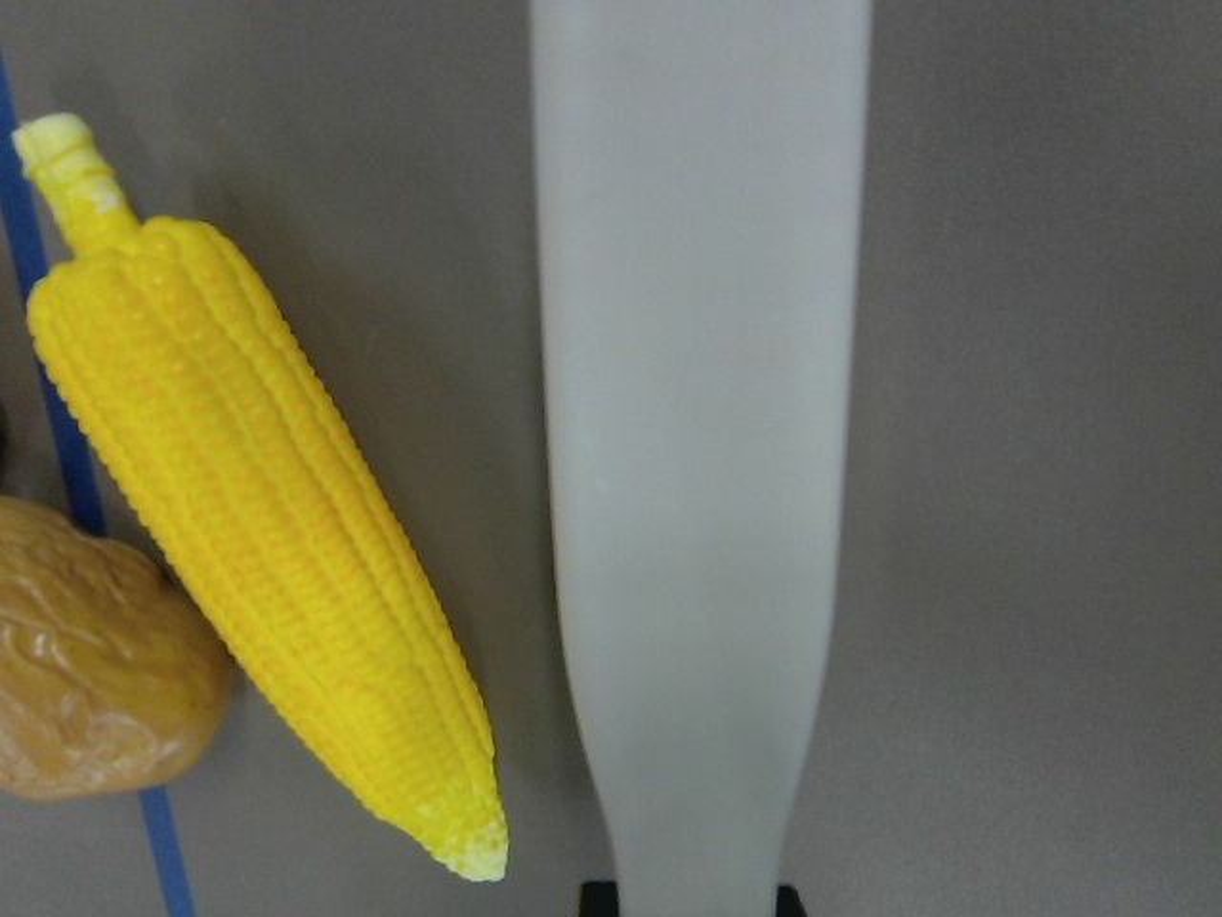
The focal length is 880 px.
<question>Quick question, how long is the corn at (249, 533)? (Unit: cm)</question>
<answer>21.1 centimeters</answer>
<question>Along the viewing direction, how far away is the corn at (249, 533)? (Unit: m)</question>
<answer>0.194 meters</answer>
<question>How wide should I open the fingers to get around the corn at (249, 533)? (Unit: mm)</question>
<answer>48 millimeters</answer>
